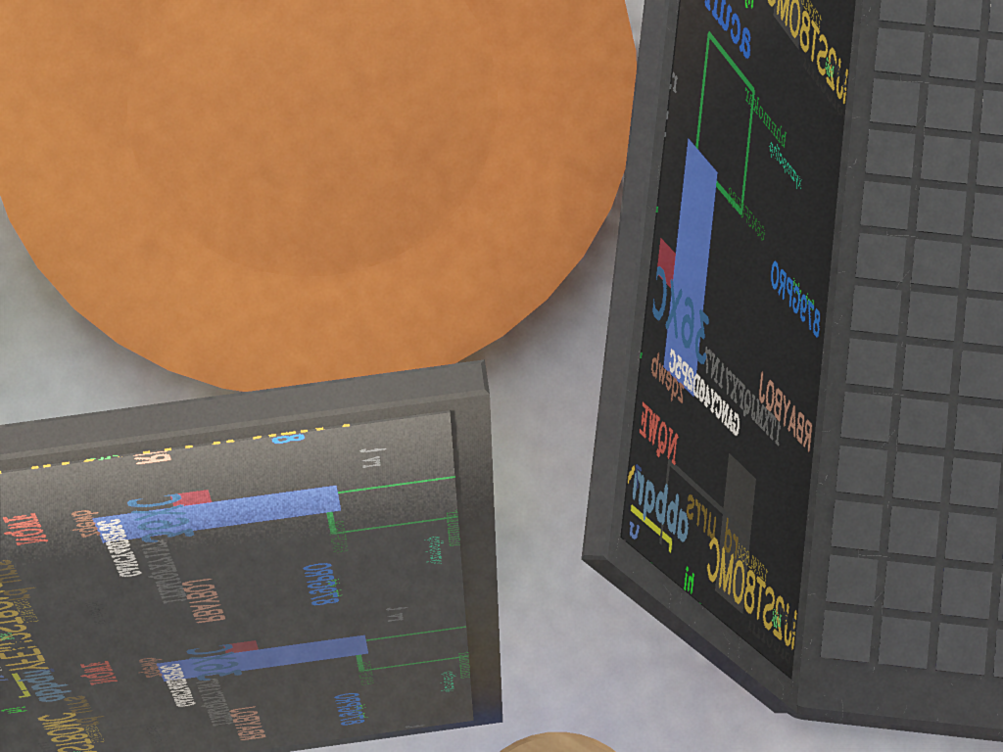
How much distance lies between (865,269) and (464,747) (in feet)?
0.695

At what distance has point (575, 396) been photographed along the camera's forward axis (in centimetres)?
125.1

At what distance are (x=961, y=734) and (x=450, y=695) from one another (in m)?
0.212

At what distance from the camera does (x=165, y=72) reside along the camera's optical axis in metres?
1.283

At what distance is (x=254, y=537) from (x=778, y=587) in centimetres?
34.0

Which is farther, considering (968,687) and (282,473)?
(968,687)

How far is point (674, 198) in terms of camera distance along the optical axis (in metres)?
1.097

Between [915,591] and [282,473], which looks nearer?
[282,473]

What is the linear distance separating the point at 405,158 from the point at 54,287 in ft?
0.423

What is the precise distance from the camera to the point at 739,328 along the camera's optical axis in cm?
115.2

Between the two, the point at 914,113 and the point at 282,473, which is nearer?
the point at 282,473

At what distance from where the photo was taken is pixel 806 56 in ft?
3.997

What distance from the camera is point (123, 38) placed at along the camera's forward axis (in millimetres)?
1285

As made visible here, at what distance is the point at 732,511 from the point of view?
1145mm

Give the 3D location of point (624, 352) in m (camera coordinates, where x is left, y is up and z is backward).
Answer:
(-0.036, 0.007, -1.062)

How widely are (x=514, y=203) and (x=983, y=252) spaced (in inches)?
6.33

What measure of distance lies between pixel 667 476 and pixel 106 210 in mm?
267

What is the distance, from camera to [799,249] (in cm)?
121.0

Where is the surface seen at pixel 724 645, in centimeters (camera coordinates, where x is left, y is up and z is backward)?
(-6.9, -8.4, -113.8)

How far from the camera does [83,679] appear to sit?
0.996m

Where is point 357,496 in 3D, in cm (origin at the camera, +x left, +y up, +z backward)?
(3.4, -2.8, -86.2)
